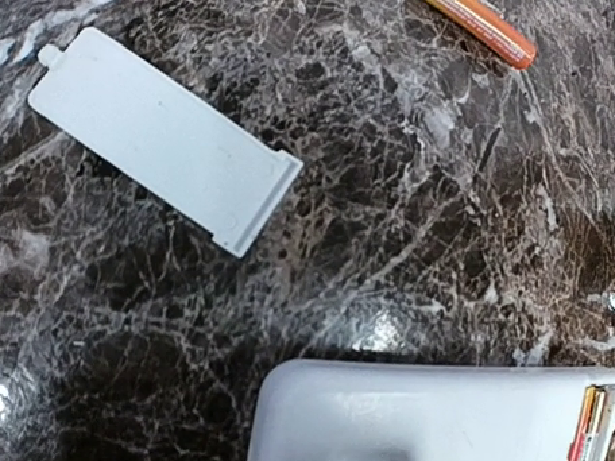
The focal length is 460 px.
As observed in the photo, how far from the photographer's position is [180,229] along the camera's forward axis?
100mm

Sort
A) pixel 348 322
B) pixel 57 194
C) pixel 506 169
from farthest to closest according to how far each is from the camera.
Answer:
pixel 506 169 → pixel 348 322 → pixel 57 194

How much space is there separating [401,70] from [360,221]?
4.4cm

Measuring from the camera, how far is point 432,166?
12.4cm

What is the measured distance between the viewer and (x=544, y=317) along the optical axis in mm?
137

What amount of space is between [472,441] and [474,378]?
0.017 meters

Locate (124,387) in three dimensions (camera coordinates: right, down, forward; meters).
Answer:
(-0.041, 0.035, 0.094)

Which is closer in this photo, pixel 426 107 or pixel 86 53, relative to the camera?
pixel 86 53

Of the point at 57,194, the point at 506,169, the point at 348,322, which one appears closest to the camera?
the point at 57,194

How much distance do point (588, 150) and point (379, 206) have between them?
0.095 m

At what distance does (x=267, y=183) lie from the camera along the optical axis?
0.106 m

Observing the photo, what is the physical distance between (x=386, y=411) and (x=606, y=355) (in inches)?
4.43

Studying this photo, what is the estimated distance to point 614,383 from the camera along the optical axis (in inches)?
5.29

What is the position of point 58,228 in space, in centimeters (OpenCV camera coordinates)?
(-5.4, -0.1, 9.1)

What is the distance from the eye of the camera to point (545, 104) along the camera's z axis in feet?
0.465

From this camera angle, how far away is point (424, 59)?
0.409ft

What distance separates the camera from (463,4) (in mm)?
121

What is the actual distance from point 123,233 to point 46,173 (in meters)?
0.023

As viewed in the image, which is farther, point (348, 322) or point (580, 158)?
point (580, 158)

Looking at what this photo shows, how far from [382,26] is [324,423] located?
0.104 metres

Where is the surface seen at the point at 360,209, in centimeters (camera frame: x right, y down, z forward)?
(1.3, -0.5, 11.6)

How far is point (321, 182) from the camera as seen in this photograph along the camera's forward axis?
0.369 ft

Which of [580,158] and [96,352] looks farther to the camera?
[580,158]
